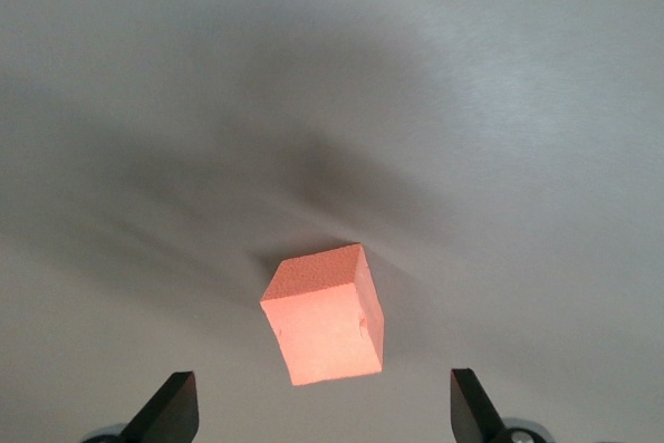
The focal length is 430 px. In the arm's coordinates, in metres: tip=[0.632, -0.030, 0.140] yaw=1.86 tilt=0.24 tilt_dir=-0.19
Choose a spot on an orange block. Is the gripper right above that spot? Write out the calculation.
Orange block: at (319, 302)
Where the gripper would land: (350, 274)
Offset right in the picture ≈ -0.017 m
Offset up in the picture ≈ -0.014 m
Picture right, in the arm's axes = (cos(yaw), sin(yaw)) = (cos(1.86), sin(1.86)) = (-0.285, 0.958)
Picture up, in the arm's axes = (-sin(yaw), cos(yaw)) = (-0.958, -0.285)
Move = offset right × picture right + offset up × picture up = -0.017 × (-0.285, 0.958) + (-0.014) × (-0.958, -0.285) = (0.018, -0.012) m
New position = tip + move = (0.632, -0.030) + (0.018, -0.012) = (0.650, -0.042) m
Length of the move = √(0.018² + (-0.012)²) = 0.022 m
Lined up (within 0.02 m)? 0.022 ≥ 0.02, so no
